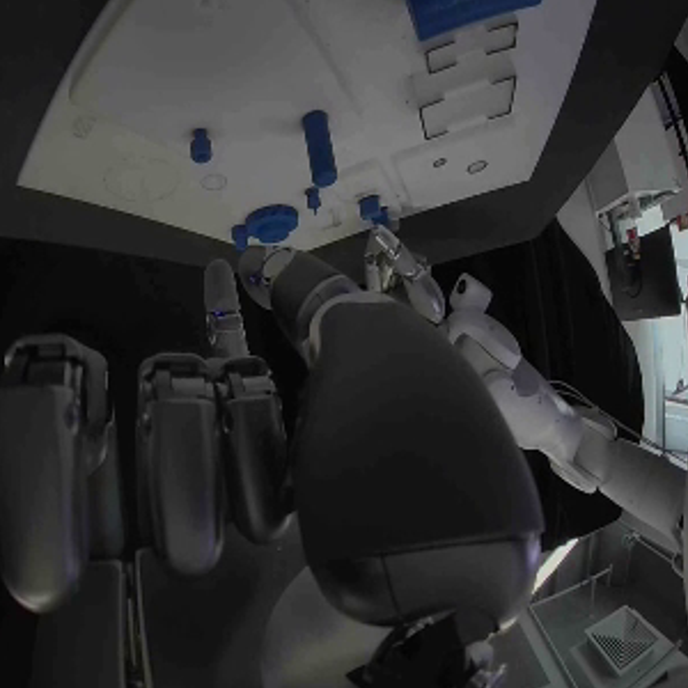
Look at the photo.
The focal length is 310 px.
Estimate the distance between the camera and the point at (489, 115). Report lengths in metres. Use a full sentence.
As far as I can tell, the point at (489, 115) is 0.190 m from the camera.
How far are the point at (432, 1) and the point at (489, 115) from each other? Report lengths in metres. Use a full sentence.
A string stretched from the point at (432, 1) to the point at (489, 115) would measure 0.120 m.
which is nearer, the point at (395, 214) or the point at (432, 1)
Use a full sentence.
Of the point at (395, 214) and the point at (432, 1), the shallower in depth is the point at (432, 1).
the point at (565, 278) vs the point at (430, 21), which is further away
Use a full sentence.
Seen from the camera, of the point at (565, 278) and the point at (430, 21) the further one is the point at (565, 278).
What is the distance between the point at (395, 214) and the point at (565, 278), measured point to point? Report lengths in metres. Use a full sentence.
From the point at (395, 214) to the point at (565, 278) it is 1.331 m.
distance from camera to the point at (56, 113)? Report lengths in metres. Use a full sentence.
The range from the camera to the point at (56, 113) is 0.105 m.
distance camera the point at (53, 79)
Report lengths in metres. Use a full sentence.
The estimated depth of the point at (53, 79) from the camera is 0.091 m.
